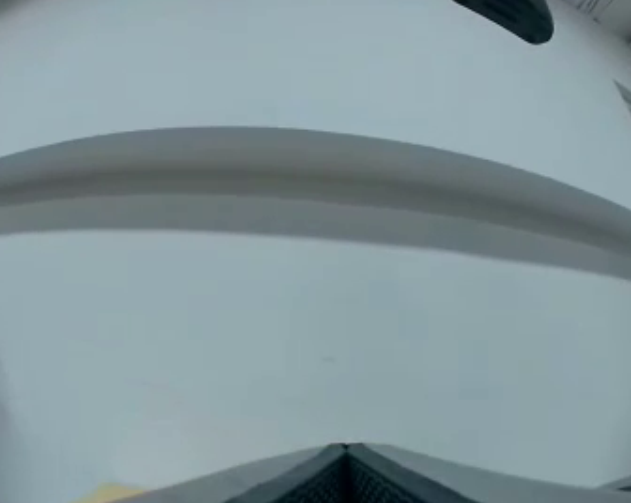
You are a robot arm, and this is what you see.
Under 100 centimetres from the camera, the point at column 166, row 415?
Yes.
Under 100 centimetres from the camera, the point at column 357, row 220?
Yes.
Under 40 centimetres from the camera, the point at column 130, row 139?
No.
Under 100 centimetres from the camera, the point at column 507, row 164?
Yes.
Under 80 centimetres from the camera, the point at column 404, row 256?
Yes.
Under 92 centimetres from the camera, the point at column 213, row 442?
Yes.
